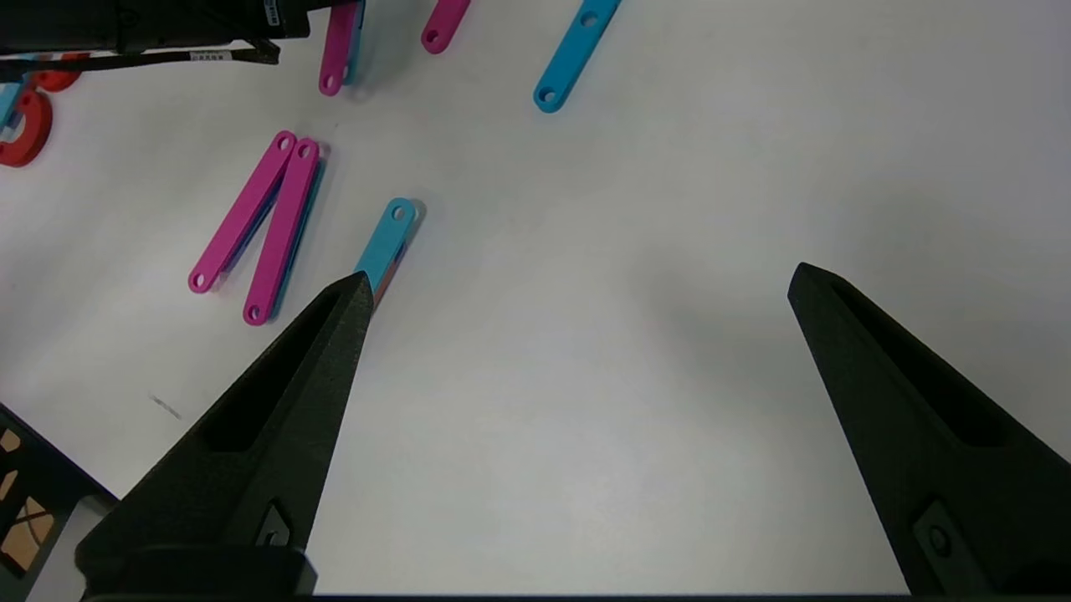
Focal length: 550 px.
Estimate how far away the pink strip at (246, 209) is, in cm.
38.4
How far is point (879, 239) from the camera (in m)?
0.261
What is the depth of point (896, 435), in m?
0.087
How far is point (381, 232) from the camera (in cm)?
33.3
